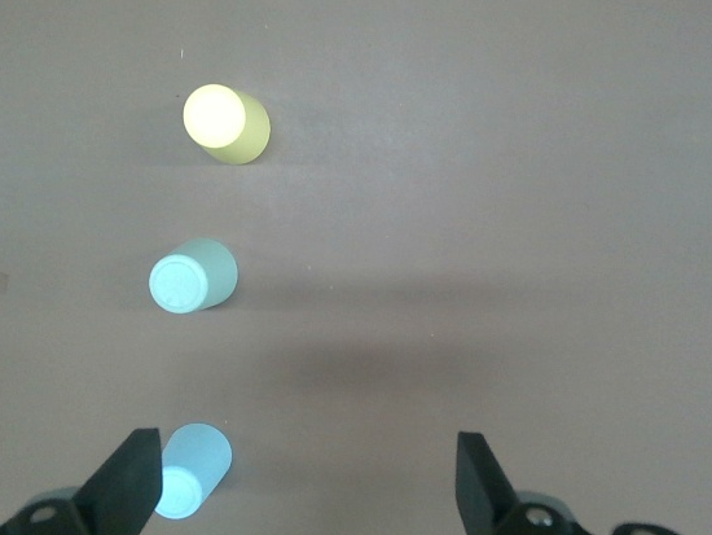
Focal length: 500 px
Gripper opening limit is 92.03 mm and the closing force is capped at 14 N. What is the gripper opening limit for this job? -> 92.03 mm
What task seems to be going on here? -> Possibly picking up or stacking cups
Estimate depth: pixel <280, 340>. No need to be exact. -> 56 cm
Report the depth value at the blue cup at <190, 469>. No need to be exact. -> 50 cm
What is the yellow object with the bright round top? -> It looks like an upside-down cup.
What is the true 3D distance from pixel <603, 101> to the blue cup at <190, 469>? No need to be exact. -> 57 cm
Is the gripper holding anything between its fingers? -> No, nothing is gripped
